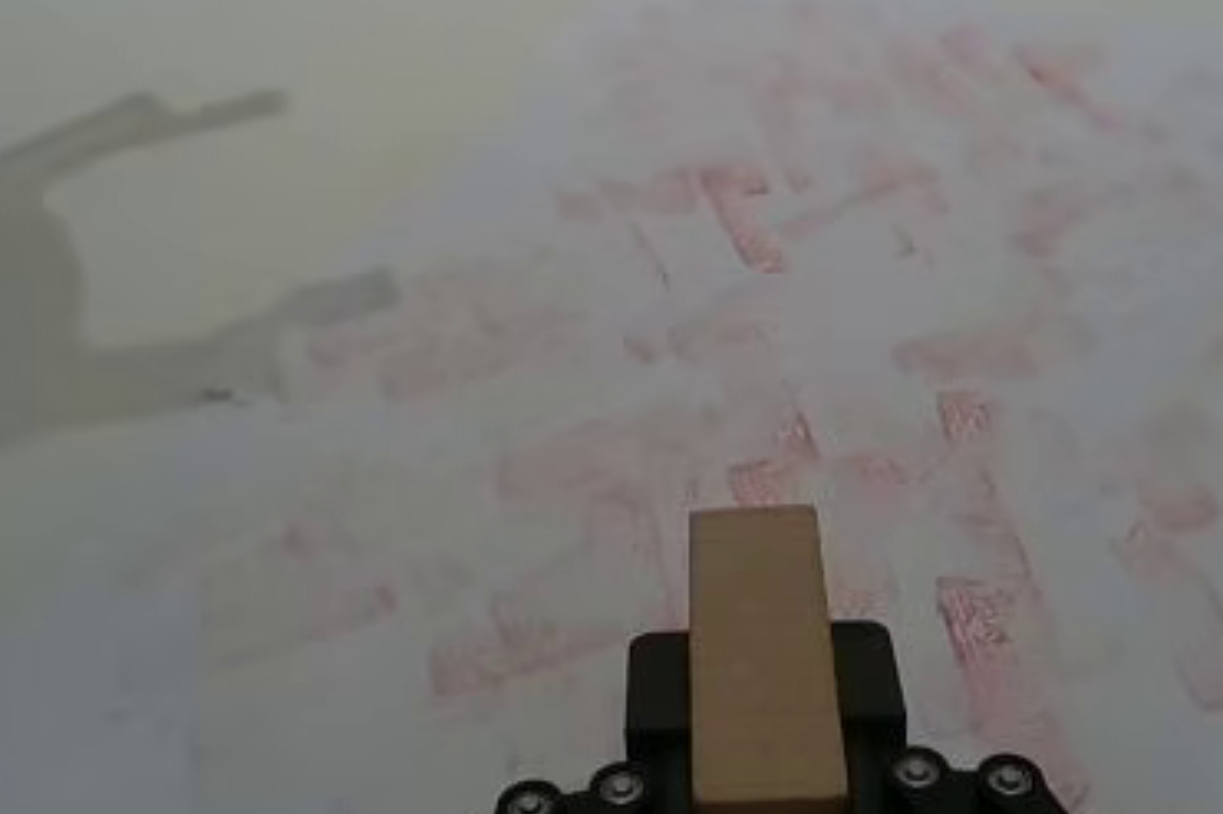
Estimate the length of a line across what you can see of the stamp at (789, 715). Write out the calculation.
Real size ~ 1.7 cm
Edge pixels: (692, 719), (843, 713)
Size in the image = sqrt((843 - 692)**2 + (719 - 713)**2) = 151 px
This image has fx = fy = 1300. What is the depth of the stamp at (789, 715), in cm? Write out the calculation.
Distance = focal length * real size / size in the image = 1300 * 1.7 / 151 = 14.6 cm
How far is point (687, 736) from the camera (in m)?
0.15
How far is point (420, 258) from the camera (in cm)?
26.5
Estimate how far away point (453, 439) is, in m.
0.23
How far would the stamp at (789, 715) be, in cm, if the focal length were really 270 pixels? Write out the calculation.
Distance = focal length * real size / size in the image = 270 * 1.7 / 151 = 3.0 cm
